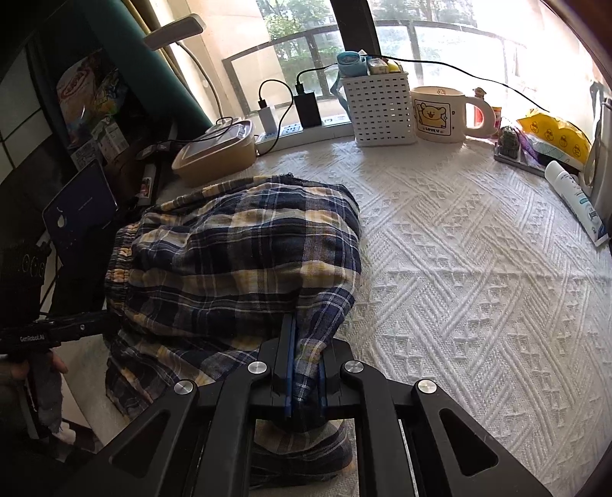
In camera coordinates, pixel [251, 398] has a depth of 6.5 centimetres.
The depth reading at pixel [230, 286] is 13.5 centimetres.
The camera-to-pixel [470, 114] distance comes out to 25.3 centimetres.
